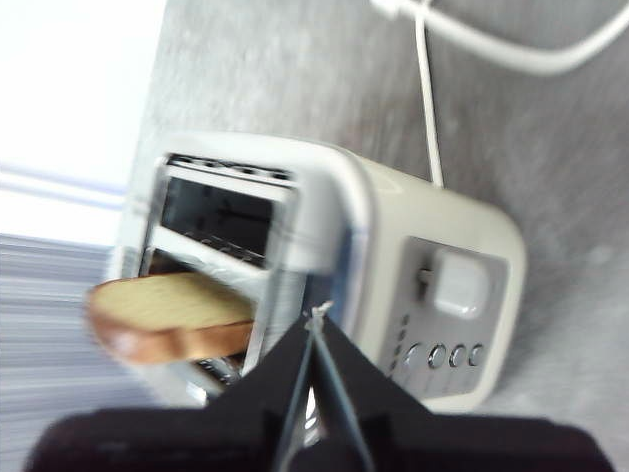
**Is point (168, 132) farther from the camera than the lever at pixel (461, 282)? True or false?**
True

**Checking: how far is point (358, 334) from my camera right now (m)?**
Point (358, 334) is at a depth of 0.190 m.

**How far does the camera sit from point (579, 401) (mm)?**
Looking through the camera, point (579, 401) is about 277 mm away.

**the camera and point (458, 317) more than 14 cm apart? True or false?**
True

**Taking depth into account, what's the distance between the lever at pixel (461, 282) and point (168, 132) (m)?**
Measured point to point, the lever at pixel (461, 282) and point (168, 132) are 0.768 m apart.

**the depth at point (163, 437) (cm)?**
From the lens, point (163, 437) is about 5.4 cm away.

